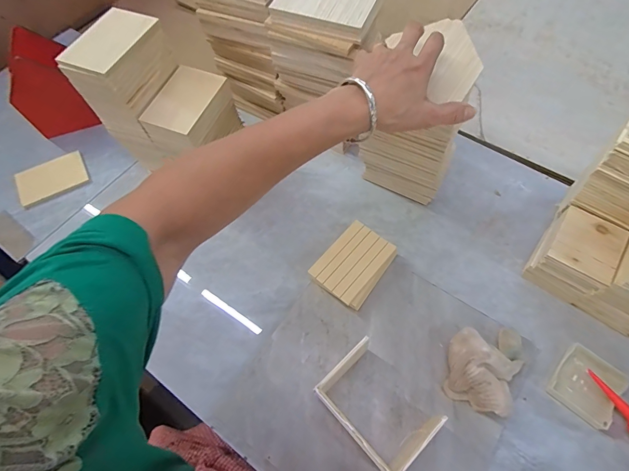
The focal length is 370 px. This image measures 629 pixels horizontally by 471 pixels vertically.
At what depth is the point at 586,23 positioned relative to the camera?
738 mm

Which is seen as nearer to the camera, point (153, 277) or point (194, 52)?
point (153, 277)

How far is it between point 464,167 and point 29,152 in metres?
0.762

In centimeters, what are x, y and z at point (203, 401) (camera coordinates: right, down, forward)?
(-14.0, 21.2, 47.9)

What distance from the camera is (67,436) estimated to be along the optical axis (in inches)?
7.84

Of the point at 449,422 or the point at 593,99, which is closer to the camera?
the point at 449,422

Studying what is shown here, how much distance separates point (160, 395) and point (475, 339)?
0.447 meters

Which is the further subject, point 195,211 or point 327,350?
point 327,350

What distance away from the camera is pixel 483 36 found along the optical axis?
0.747 metres

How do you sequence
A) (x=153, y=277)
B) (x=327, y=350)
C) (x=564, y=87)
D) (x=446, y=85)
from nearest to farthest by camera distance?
(x=153, y=277) → (x=446, y=85) → (x=327, y=350) → (x=564, y=87)

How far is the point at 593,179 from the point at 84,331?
0.508 metres

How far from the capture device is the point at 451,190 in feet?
1.935

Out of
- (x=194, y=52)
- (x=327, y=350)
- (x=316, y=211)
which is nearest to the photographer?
(x=327, y=350)

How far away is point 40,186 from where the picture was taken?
65.9 centimetres

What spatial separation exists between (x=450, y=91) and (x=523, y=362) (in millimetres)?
343

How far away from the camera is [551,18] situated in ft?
2.473

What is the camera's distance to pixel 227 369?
492 millimetres

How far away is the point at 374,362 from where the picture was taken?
1.544 feet

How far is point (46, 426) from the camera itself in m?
0.190

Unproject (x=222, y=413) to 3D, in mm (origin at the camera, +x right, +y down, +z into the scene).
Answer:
(-113, 222, 464)

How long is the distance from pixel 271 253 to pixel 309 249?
0.058 metres

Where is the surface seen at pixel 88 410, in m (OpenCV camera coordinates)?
(-0.124, 0.096, 0.211)

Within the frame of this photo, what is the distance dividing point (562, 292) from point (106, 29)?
2.236 ft
